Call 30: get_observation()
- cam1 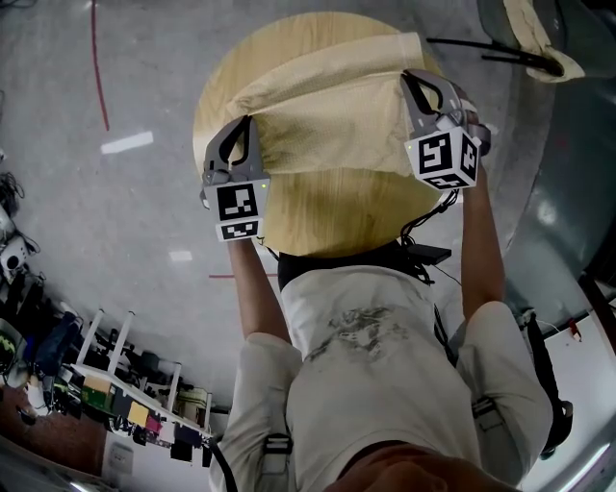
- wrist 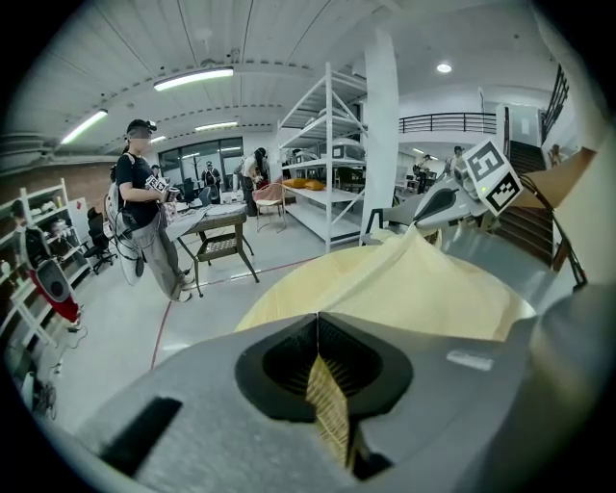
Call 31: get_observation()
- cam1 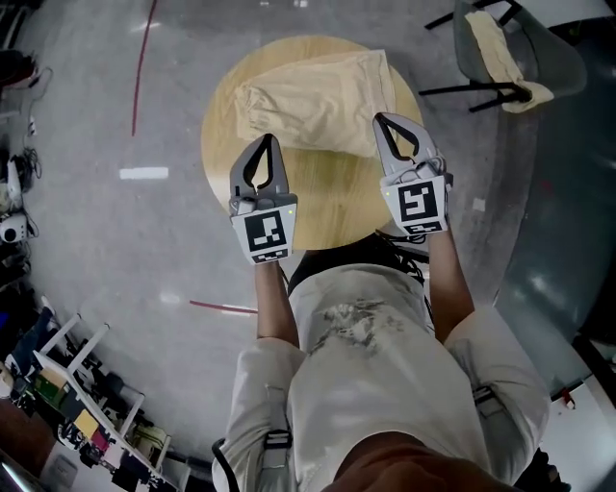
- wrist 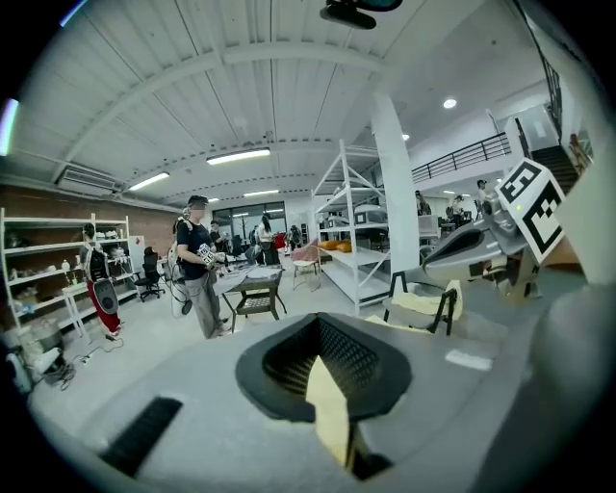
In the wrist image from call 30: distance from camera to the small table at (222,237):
4.5 ft
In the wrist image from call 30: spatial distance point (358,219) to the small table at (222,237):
5.9 ft
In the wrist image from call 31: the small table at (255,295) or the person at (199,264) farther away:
the small table
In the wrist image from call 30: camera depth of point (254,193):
9.0 ft
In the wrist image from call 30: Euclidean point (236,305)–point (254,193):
7.7 ft
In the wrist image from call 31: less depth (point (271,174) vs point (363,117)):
point (363,117)
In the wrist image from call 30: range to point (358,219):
6.8 ft
